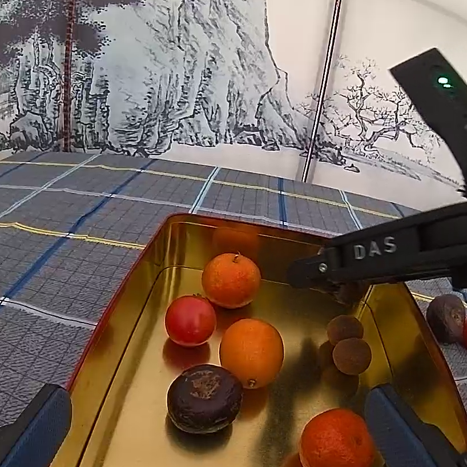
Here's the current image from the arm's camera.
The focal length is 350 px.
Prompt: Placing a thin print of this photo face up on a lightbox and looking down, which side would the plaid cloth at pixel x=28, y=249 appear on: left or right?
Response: left

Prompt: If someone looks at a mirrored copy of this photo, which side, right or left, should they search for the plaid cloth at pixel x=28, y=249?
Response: right

